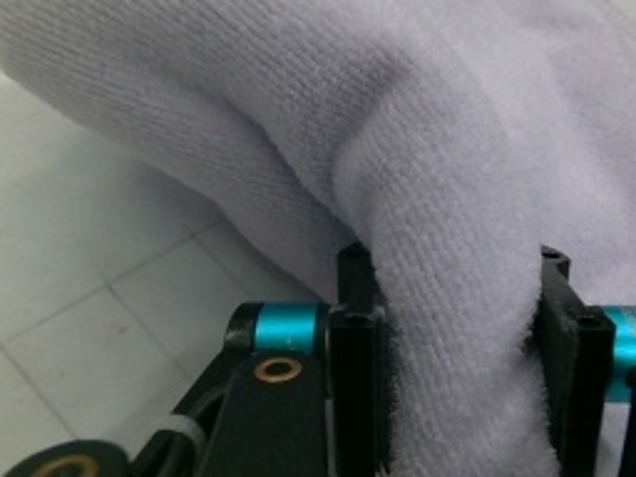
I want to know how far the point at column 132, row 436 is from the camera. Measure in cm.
around 9.6 cm

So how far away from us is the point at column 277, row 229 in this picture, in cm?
around 10.3 cm

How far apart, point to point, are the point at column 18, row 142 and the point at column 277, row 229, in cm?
around 6.2 cm

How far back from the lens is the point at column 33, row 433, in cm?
around 9.3 cm

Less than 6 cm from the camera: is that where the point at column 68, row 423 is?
no

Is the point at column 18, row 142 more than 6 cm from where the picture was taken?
yes

